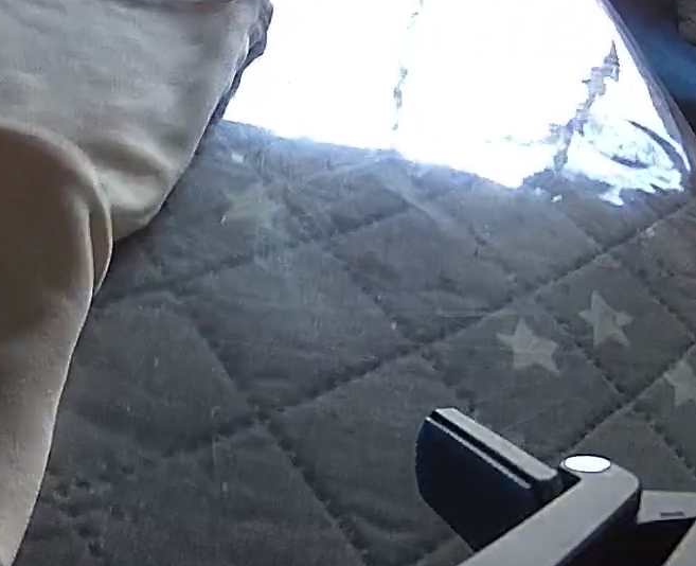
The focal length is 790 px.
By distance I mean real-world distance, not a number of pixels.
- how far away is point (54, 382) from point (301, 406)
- 2.6 inches or so.
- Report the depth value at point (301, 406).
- It's 8.1 inches away.
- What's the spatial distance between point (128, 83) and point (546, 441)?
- roughly 7.8 inches
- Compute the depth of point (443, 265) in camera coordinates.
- Depth: 10.5 inches.
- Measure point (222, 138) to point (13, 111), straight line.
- Best guess: 3.1 inches.
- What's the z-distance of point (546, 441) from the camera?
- Estimated at 8.7 inches.
